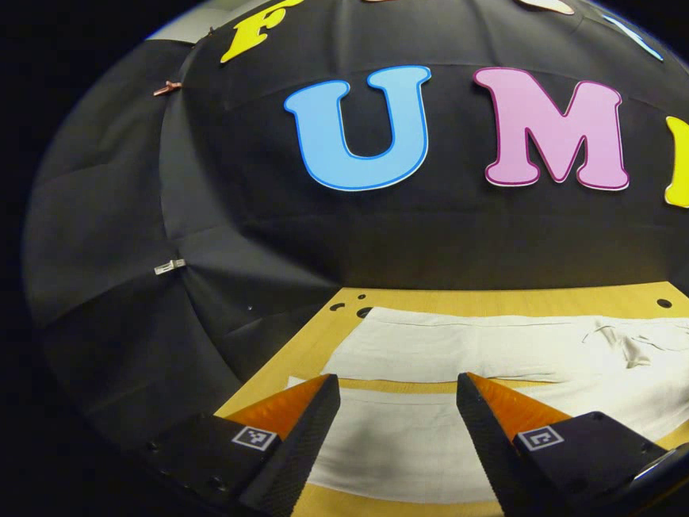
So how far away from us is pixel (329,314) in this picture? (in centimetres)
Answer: 66.3cm
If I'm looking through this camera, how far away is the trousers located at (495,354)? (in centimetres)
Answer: 36.8cm
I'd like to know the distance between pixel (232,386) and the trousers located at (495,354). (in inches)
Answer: 32.5in
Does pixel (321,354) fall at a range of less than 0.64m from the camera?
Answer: Yes
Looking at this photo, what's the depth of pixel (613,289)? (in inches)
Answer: 15.9in
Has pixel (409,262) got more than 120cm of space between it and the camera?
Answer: No
